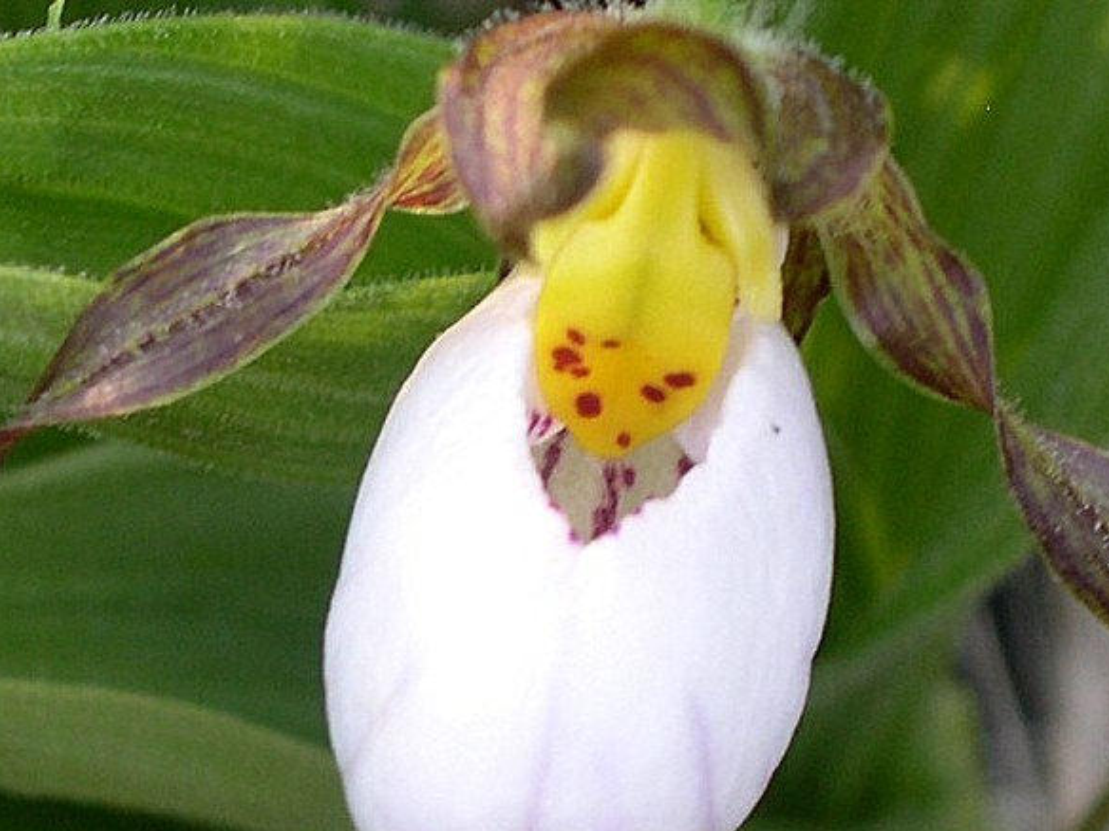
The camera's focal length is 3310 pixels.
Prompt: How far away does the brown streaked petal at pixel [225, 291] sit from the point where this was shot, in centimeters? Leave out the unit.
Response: 13.5

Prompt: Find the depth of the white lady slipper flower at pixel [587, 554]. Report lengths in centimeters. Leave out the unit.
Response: 12.8

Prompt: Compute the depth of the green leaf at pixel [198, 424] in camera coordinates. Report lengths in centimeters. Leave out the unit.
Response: 14.4

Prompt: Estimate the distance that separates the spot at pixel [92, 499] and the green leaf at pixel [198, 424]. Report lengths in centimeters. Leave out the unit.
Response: 1.7

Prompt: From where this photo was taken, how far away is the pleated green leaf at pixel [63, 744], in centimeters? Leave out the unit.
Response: 15.2

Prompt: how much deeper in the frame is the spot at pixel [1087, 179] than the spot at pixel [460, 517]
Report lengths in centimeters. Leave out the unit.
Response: 2.5

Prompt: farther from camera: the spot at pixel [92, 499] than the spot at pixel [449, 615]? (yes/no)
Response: Yes

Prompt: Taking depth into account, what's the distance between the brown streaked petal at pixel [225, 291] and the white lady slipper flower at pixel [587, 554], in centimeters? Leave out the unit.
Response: 1.9

